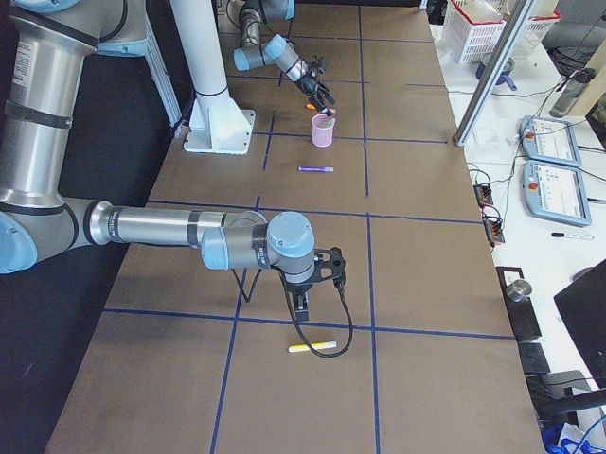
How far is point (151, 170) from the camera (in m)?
1.488
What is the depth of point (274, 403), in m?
0.895
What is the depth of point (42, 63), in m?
0.535
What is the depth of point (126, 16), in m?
0.620
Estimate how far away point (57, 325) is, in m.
0.986
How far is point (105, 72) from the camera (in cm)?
109.6
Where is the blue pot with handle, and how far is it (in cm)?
(505, 77), 176.5 cm
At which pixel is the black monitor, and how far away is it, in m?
(581, 305), 0.909 m
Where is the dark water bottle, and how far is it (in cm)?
(575, 83), 161.7 cm
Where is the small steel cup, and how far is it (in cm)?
(518, 289), 108.4 cm
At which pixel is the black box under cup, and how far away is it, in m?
(522, 315), 1.068 m
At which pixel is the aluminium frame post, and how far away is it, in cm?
(516, 15), 102.6 cm
